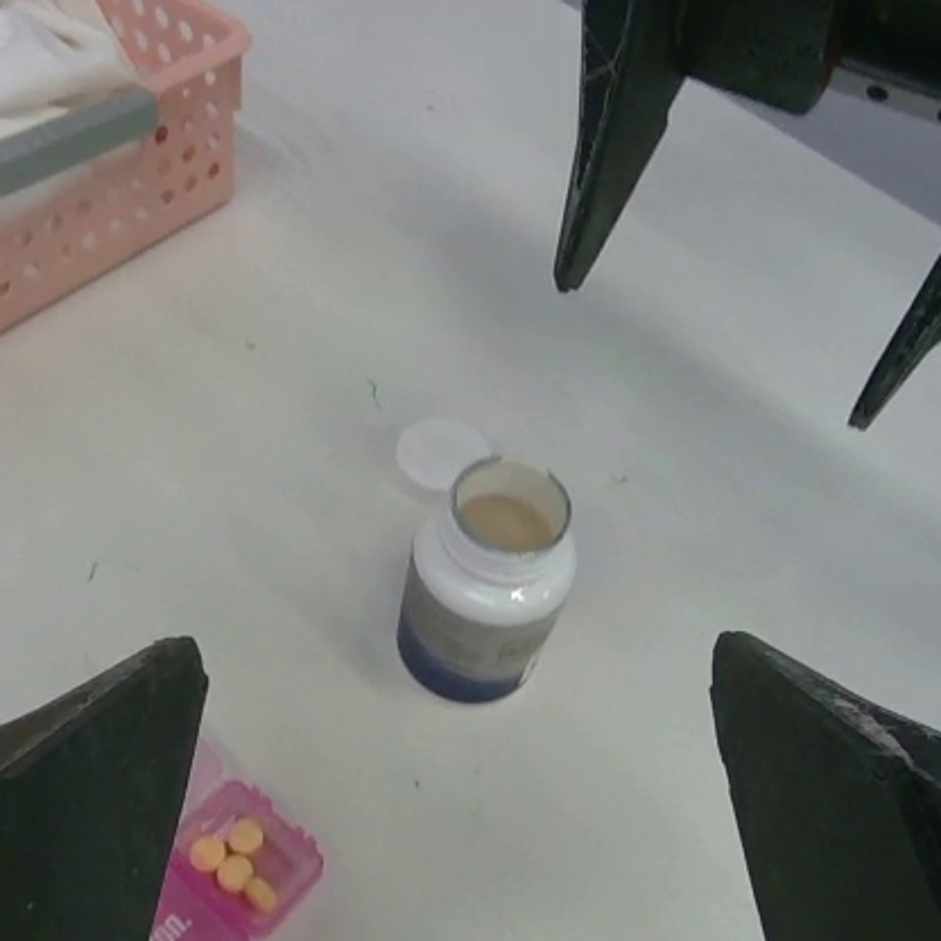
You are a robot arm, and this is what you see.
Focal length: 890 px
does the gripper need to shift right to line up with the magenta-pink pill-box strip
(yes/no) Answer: no
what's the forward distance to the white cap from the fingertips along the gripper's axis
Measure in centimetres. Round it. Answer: Roughly 17 centimetres ahead of the tips.
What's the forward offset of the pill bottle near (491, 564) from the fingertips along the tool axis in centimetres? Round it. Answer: Still 7 centimetres.
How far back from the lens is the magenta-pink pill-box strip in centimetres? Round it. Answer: The depth is 23 centimetres.
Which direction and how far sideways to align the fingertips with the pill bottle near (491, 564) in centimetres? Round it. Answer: Should be 1 centimetre right.
